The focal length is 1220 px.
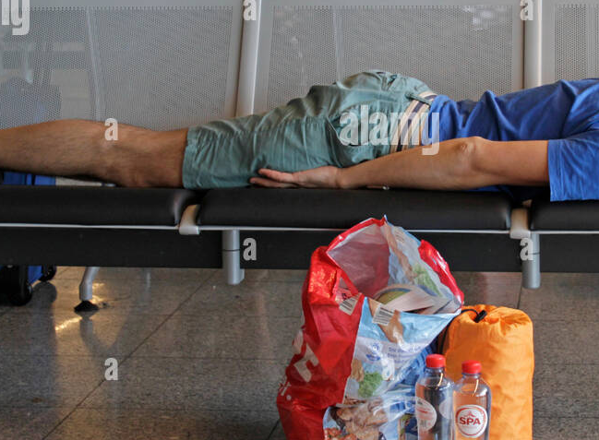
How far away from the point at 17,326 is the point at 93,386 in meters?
0.71

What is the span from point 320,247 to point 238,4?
1235 mm

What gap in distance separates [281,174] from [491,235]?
54 centimetres

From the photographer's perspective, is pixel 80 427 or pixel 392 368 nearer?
pixel 392 368

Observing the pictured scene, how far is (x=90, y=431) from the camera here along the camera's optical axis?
118 inches

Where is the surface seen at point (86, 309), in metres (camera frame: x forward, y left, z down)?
(4.12, 0.70, 0.29)

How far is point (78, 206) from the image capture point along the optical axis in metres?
2.88

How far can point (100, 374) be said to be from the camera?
3443 millimetres

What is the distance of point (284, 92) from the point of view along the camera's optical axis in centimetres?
366

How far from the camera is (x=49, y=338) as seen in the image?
3811mm

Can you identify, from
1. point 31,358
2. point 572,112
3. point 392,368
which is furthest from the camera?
point 31,358

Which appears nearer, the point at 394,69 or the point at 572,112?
the point at 572,112

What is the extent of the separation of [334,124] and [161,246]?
526 mm

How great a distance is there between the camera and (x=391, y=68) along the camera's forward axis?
360cm

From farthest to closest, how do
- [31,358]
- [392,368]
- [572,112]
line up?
[31,358] → [572,112] → [392,368]

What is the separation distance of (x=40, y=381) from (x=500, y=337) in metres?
1.38

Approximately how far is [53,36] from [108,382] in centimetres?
112

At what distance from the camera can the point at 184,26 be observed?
3751mm

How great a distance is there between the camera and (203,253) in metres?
2.99

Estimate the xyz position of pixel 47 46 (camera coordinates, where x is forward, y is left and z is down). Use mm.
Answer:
(3821, 775, -536)

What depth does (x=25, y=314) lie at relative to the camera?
4099mm

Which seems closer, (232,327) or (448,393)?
(448,393)

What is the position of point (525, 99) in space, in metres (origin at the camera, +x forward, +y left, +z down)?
(3.12, -0.58, -0.31)
